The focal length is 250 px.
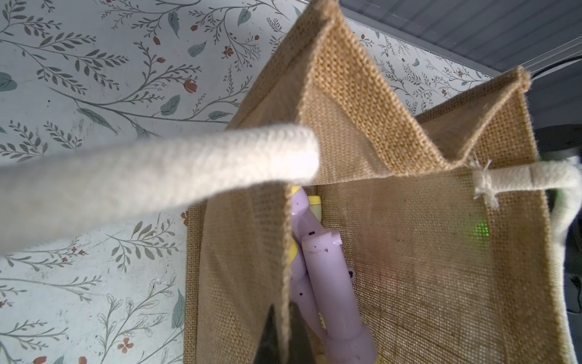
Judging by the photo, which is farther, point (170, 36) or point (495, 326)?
point (170, 36)

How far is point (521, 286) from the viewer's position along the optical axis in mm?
167

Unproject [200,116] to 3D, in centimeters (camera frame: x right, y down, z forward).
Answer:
(-11.4, -7.8, 30.6)

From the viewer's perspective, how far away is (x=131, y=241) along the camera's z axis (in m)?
0.255

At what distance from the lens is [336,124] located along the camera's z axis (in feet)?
0.361

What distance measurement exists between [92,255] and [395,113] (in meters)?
0.290

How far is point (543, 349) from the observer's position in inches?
6.29

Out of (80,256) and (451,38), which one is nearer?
(80,256)

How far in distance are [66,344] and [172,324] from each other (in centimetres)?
8.9

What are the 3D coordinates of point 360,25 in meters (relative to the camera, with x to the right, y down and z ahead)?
(0.132, -0.278, 0.468)

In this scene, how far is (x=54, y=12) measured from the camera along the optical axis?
252mm

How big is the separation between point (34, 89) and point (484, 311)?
0.438m

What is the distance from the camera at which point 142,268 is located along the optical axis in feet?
0.838

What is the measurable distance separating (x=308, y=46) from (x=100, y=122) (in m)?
0.275

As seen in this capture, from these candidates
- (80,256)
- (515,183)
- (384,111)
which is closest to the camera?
(384,111)

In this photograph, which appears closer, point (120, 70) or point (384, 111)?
point (384, 111)

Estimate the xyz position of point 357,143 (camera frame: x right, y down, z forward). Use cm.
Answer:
(3.1, -1.7, 11.7)

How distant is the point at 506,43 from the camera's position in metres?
0.597

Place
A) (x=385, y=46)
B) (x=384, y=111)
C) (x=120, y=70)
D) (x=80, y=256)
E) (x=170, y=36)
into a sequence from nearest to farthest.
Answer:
(x=384, y=111) < (x=80, y=256) < (x=120, y=70) < (x=170, y=36) < (x=385, y=46)

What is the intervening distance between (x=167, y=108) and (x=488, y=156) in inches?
12.08

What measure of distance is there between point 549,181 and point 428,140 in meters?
0.092

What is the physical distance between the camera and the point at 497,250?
6.87 inches

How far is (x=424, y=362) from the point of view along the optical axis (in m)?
0.219
